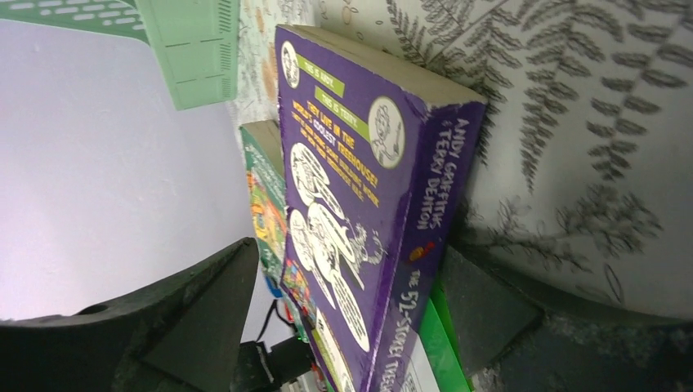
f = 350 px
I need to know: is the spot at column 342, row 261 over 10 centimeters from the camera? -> Yes
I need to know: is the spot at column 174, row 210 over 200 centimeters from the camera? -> No
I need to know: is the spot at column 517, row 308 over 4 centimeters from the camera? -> Yes
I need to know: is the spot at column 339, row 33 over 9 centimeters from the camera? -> Yes
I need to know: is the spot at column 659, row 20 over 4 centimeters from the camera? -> Yes
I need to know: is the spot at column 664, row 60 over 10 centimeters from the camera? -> No
